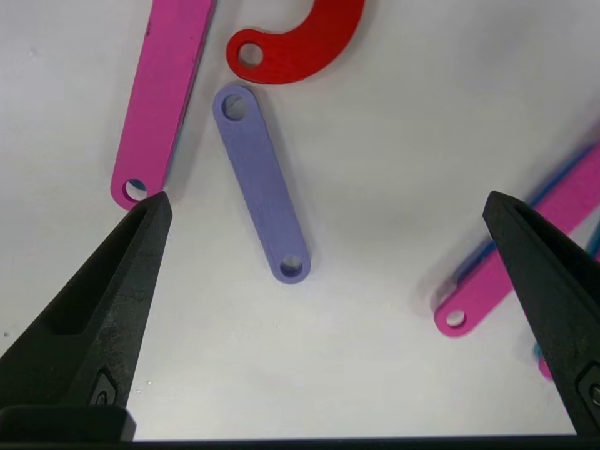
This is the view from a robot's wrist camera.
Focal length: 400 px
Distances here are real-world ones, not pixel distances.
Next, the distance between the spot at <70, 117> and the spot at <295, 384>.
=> around 16.0 centimeters
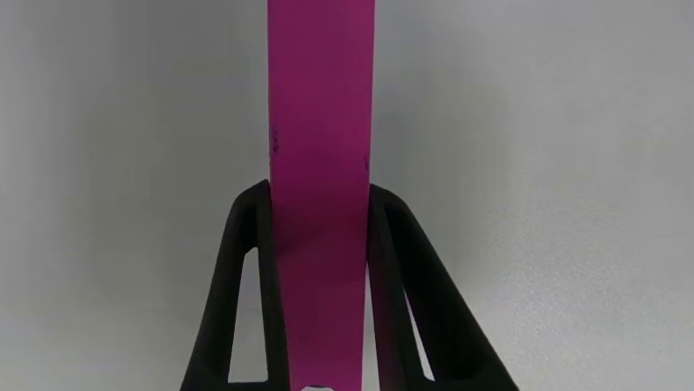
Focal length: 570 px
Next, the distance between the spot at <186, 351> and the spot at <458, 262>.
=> around 7.9 centimeters
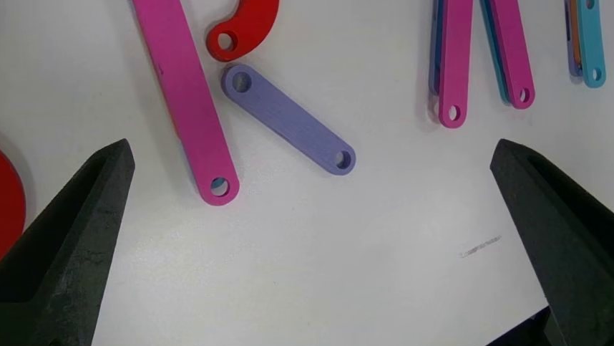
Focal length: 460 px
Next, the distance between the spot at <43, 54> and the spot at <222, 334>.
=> around 16.1 centimeters
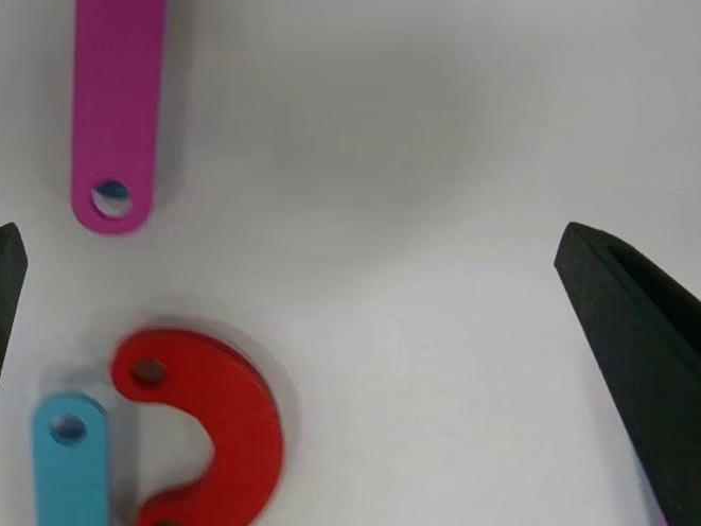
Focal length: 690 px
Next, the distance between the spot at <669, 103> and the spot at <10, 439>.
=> around 20.0 centimeters
